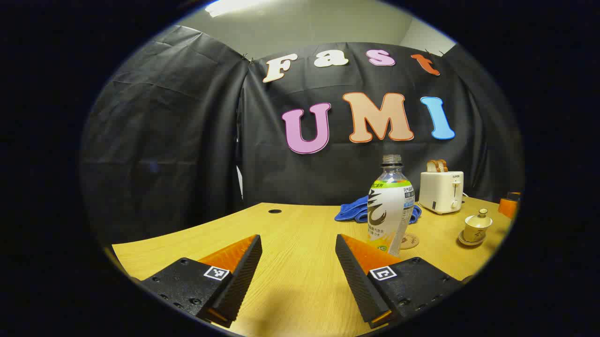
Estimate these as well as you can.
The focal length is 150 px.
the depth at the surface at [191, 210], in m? 0.606
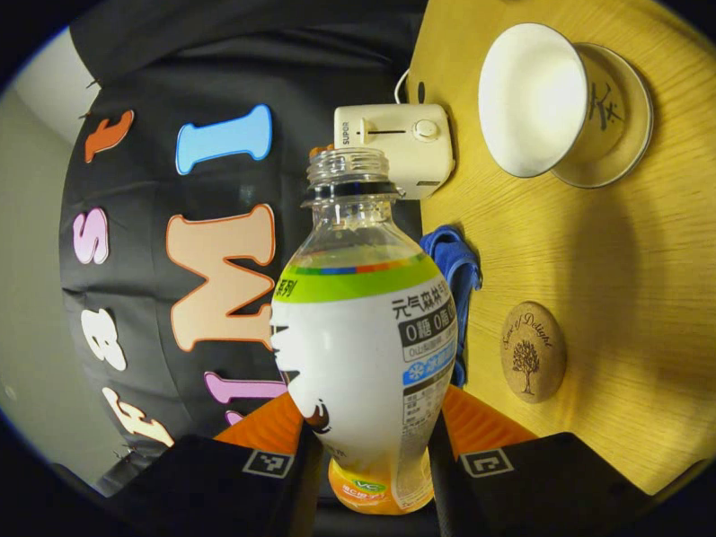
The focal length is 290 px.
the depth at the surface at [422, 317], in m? 0.077
